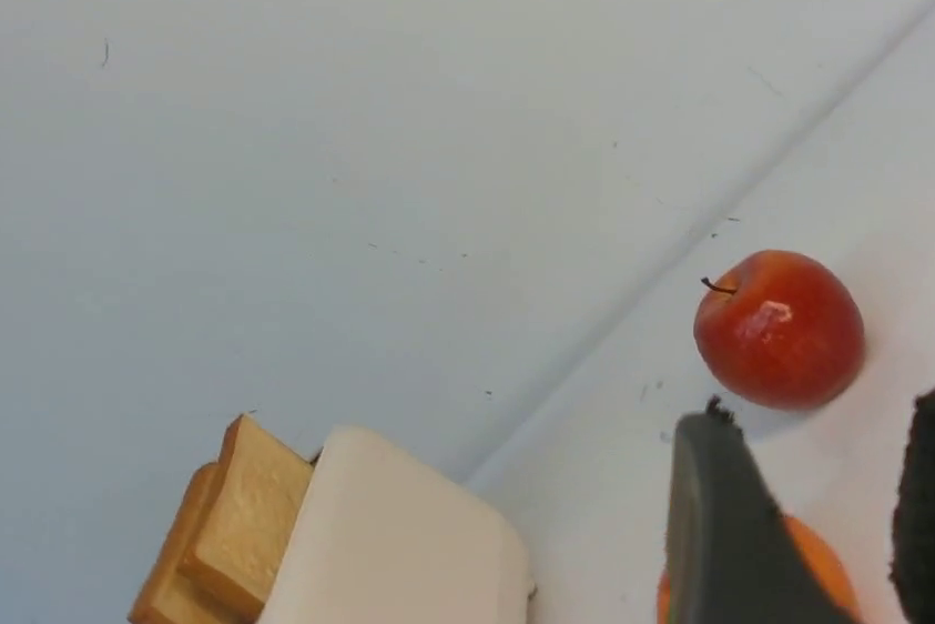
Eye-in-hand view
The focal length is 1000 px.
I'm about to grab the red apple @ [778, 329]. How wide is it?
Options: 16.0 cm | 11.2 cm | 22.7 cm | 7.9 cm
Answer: 7.9 cm
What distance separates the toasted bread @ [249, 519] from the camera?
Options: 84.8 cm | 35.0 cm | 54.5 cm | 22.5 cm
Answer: 54.5 cm
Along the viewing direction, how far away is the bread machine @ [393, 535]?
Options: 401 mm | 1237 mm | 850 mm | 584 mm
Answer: 584 mm
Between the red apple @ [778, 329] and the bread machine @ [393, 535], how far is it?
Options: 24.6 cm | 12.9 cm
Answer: 24.6 cm
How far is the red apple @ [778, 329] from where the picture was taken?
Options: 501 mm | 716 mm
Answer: 501 mm
